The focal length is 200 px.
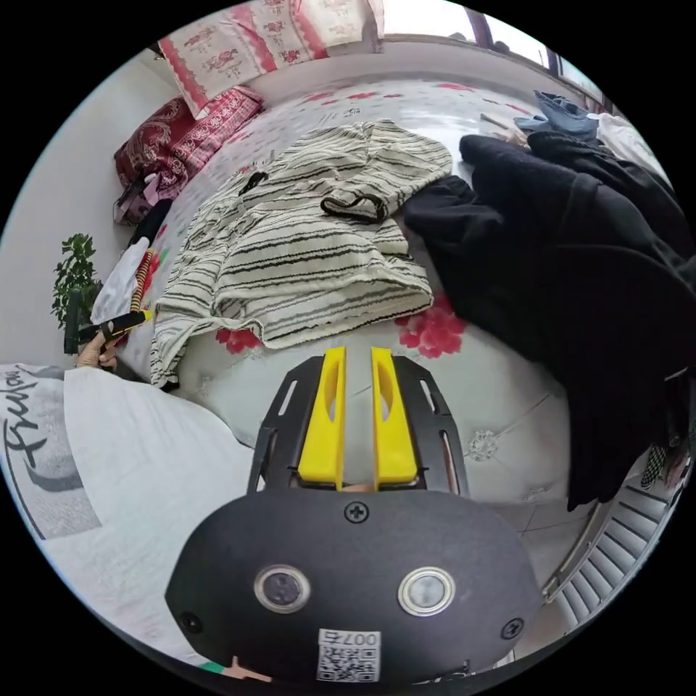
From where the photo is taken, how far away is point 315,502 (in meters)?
0.047

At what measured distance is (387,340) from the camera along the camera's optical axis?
11.13 inches

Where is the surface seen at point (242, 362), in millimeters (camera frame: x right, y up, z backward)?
(-185, -12, -325)

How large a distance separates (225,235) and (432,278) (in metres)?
0.513

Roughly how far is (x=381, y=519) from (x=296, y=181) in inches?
23.51

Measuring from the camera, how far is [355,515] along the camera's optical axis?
0.149 feet

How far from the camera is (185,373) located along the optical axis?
356 mm

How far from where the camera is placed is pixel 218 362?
339 mm

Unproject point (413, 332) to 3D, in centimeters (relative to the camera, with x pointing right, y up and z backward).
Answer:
(9.0, 3.3, -28.0)

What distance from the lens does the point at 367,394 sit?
0.271 meters

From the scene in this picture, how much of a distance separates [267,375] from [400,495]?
29.6cm

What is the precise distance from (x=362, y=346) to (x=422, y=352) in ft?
0.275

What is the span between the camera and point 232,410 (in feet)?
1.004

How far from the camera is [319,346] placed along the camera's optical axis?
0.979 ft

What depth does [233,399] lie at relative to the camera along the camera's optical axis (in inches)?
12.24

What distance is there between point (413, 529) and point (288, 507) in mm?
33

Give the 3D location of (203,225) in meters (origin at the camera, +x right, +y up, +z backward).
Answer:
(-0.457, 0.407, -0.463)

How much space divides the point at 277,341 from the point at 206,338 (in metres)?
0.187
